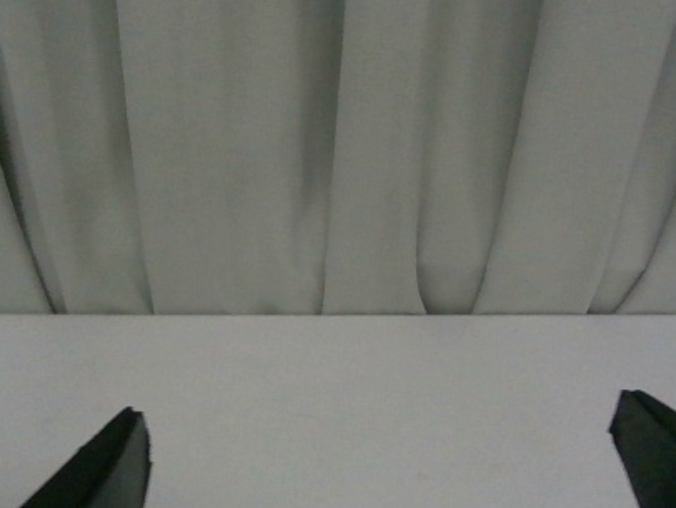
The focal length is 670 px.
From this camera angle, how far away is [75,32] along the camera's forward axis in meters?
0.42

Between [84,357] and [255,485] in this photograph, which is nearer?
[255,485]

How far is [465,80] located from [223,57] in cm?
16.2

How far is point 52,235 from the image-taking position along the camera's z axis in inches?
19.78

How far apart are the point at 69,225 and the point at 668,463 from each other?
1.598 feet

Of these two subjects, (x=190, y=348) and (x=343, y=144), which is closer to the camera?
(x=343, y=144)

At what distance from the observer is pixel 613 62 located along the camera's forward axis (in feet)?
1.41

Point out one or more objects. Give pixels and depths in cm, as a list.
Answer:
- pale pleated curtain [298,75]: 44.1 cm

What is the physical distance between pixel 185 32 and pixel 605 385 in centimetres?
39.2

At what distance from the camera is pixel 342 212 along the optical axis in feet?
1.61

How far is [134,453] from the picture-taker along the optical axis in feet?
0.32

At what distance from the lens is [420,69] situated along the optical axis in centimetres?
42.9

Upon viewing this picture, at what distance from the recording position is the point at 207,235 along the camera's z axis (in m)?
0.51

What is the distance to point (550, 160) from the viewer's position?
47.1 cm

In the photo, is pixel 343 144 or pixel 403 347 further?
pixel 403 347

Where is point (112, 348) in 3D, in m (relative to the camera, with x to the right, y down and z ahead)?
(-0.184, 0.077, 0.528)

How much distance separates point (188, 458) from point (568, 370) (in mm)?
296

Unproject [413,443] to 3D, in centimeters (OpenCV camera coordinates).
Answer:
(5.1, 12.9, 45.0)
